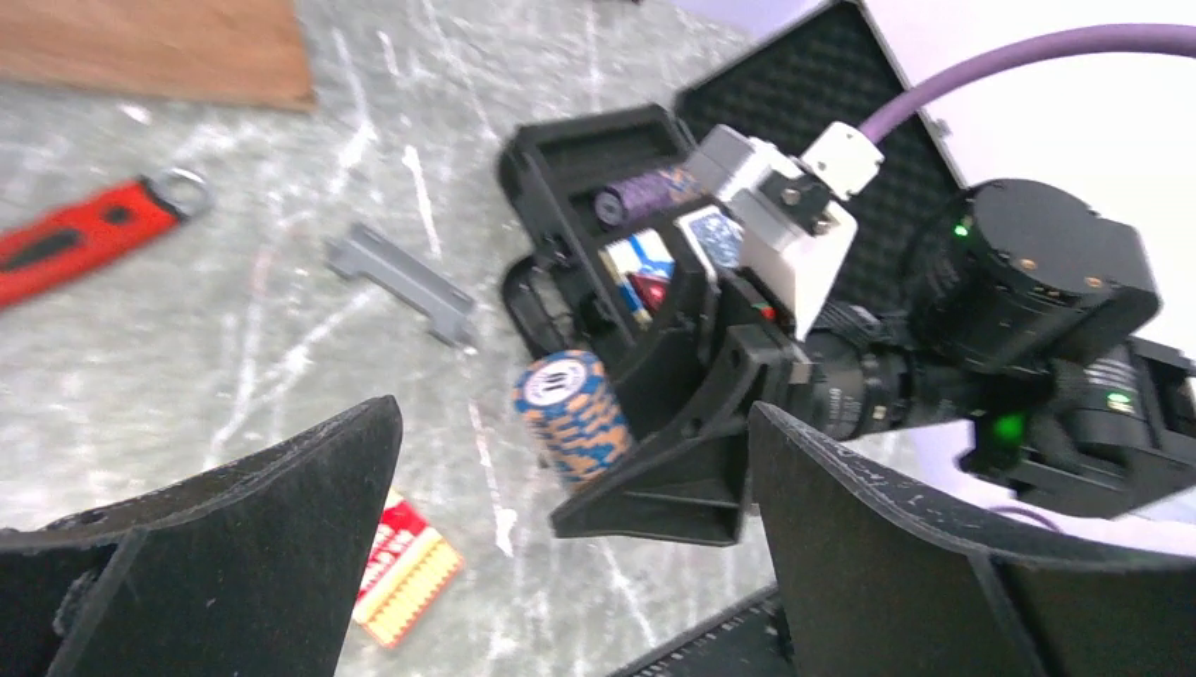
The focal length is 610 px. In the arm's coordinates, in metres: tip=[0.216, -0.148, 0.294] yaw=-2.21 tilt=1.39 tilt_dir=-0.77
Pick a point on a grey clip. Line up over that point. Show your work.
Grey clip: at (367, 257)
Going straight down, the gripper lands at: (314, 544)
Offset right in the picture ≈ -0.007 m, ignoring height (the point only appears right of the landing spot because of the viewpoint)
Offset up in the picture ≈ 0.193 m
Picture right, in the arm's axes = (cos(yaw), sin(yaw)) = (cos(-2.21), sin(-2.21)) = (-0.597, -0.803)
Picture up, in the arm's axes = (-sin(yaw), cos(yaw)) = (0.803, -0.597)
Move = offset right × picture right + offset up × picture up = -0.007 × (-0.597, -0.803) + 0.193 × (0.803, -0.597) = (0.159, -0.110) m
Target = tip + move = (0.216, -0.148) + (0.159, -0.110) = (0.375, -0.258) m
Length of the move = √(0.159² + (-0.110)²) = 0.193 m
Lined up before the move (within 0.02 m)? 0.193 ≥ 0.02, so no
